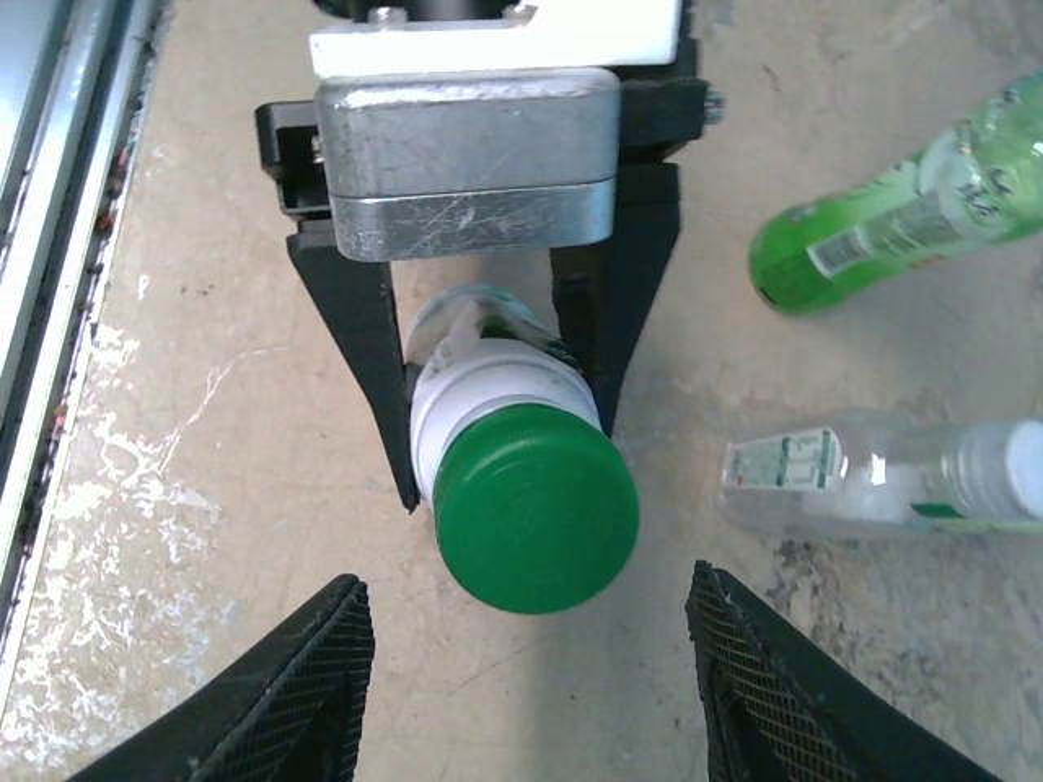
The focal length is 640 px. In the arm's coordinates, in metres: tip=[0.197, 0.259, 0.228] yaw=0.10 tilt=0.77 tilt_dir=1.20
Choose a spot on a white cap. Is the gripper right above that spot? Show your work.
White cap: pixel (998, 476)
Where the gripper would land: (474, 584)
Gap right in the picture: about 0.219 m
Gap up in the picture: about 0.023 m
Picture right, in the arm's axes = (cos(yaw), sin(yaw)) = (cos(0.10), sin(0.10)) = (0.995, 0.100)
Picture up, in the arm's axes = (-sin(yaw), cos(yaw)) = (-0.100, 0.995)
Move = gap right * picture right + gap up * picture up = 0.219 * (0.995, 0.100) + 0.023 * (-0.100, 0.995) = (0.216, 0.045) m
Goal = tip + move = (0.197, 0.259) + (0.216, 0.045) = (0.413, 0.304) m
Distance to move = sqrt(0.216^2 + 0.045^2) = 0.221 m
Lined up (within 0.02 m)? 0.221 >= 0.02, so no
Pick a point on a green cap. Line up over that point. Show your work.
Green cap: pixel (533, 487)
Where the gripper would land: (474, 584)
Gap right in the picture: about 0.009 m
Gap up in the picture: about 0.018 m
Picture right, in the arm's axes = (cos(yaw), sin(yaw)) = (cos(0.10), sin(0.10)) = (0.995, 0.100)
Picture up, in the arm's axes = (-sin(yaw), cos(yaw)) = (-0.100, 0.995)
Move = gap right * picture right + gap up * picture up = 0.009 * (0.995, 0.100) + 0.018 * (-0.100, 0.995) = (0.007, 0.019) m
Goal = tip + move = (0.197, 0.259) + (0.007, 0.019) = (0.204, 0.278) m
Distance to move = sqrt(0.007^2 + 0.019^2) = 0.02025 m
Lined up already (within 0.02 m)? 0.02025 >= 0.02, so no
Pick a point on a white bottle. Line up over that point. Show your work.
White bottle: pixel (853, 473)
Where the gripper would land: (474, 584)
Gap right in the picture: about 0.214 m
Gap up in the picture: about 0.028 m
Picture right, in the arm's axes = (cos(yaw), sin(yaw)) = (cos(0.10), sin(0.10)) = (0.995, 0.100)
Picture up, in the arm's axes = (-sin(yaw), cos(yaw)) = (-0.100, 0.995)
Move = gap right * picture right + gap up * picture up = 0.214 * (0.995, 0.100) + 0.028 * (-0.100, 0.995) = (0.210, 0.049) m
Goal = tip + move = (0.197, 0.259) + (0.210, 0.049) = (0.407, 0.308) m
Distance to move = sqrt(0.210^2 + 0.049^2) = 0.216 m
Lined up already (within 0.02 m)? 0.216 >= 0.02, so no
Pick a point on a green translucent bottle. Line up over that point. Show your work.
Green translucent bottle: pixel (968, 194)
Where the gripper would land: (474, 584)
Gap right in the picture: about 0.247 m
Gap up in the picture: about 0.149 m
Picture right, in the arm's axes = (cos(yaw), sin(yaw)) = (cos(0.10), sin(0.10)) = (0.995, 0.100)
Picture up, in the arm's axes = (-sin(yaw), cos(yaw)) = (-0.100, 0.995)
Move = gap right * picture right + gap up * picture up = 0.247 * (0.995, 0.100) + 0.149 * (-0.100, 0.995) = (0.231, 0.173) m
Goal = tip + move = (0.197, 0.259) + (0.231, 0.173) = (0.428, 0.432) m
Distance to move = sqrt(0.231^2 + 0.173^2) = 0.289 m
Lined up already (within 0.02 m)? 0.289 >= 0.02, so no
